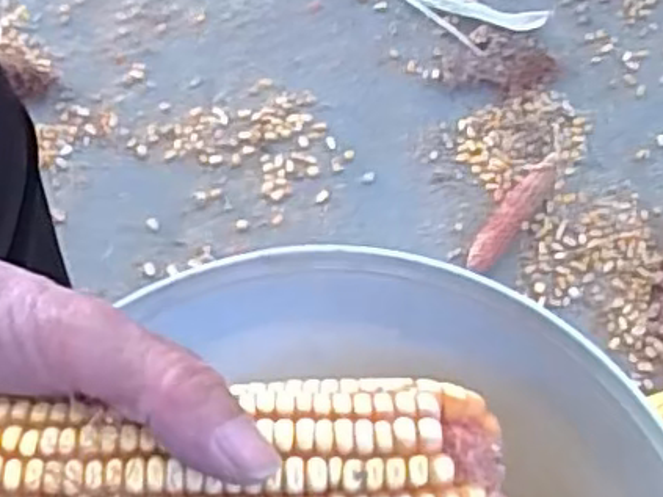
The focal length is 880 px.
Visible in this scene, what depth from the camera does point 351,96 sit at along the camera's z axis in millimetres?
851

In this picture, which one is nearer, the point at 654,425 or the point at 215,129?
the point at 654,425

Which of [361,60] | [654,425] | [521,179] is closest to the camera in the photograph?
[654,425]

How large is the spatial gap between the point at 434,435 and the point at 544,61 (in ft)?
2.308

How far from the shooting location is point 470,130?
0.825 meters

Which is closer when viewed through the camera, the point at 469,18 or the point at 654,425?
the point at 654,425

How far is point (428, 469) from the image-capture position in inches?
8.46

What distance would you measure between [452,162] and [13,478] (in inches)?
25.22

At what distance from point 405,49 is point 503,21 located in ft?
0.349

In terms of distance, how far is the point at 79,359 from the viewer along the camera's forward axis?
0.700 feet

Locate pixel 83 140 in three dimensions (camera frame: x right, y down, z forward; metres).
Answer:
(-0.227, -0.100, 0.831)

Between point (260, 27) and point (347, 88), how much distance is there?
0.400 ft

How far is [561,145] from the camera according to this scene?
808 mm

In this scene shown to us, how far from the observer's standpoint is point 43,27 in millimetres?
897

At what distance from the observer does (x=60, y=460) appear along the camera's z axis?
8.40 inches

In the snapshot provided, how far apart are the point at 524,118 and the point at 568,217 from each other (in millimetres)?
112

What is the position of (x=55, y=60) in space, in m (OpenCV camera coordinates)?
(-0.266, -0.182, 0.877)

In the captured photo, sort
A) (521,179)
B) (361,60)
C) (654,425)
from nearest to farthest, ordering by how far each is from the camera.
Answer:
(654,425)
(521,179)
(361,60)

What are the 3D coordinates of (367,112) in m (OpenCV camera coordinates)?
(0.035, -0.130, 0.839)

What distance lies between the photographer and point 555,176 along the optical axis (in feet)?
2.598

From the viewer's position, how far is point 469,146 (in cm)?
81.6

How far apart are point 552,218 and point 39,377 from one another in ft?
2.037
